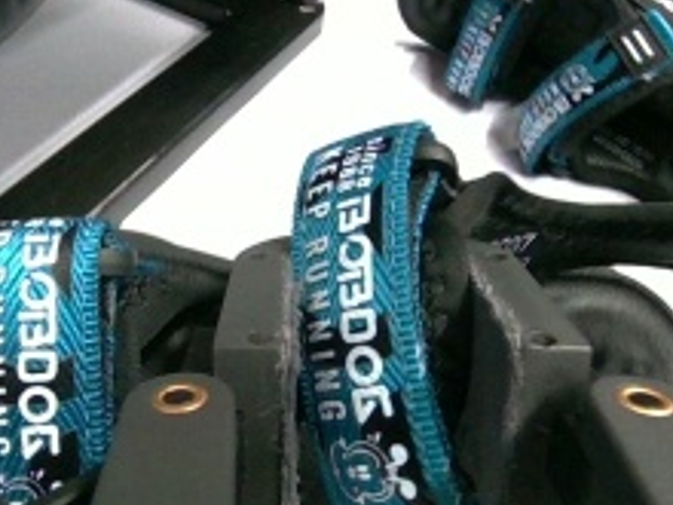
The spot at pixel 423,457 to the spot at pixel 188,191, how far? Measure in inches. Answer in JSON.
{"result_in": 6.4}

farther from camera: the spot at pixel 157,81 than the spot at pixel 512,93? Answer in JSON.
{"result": false}

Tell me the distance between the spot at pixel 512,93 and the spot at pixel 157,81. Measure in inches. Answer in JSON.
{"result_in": 5.9}

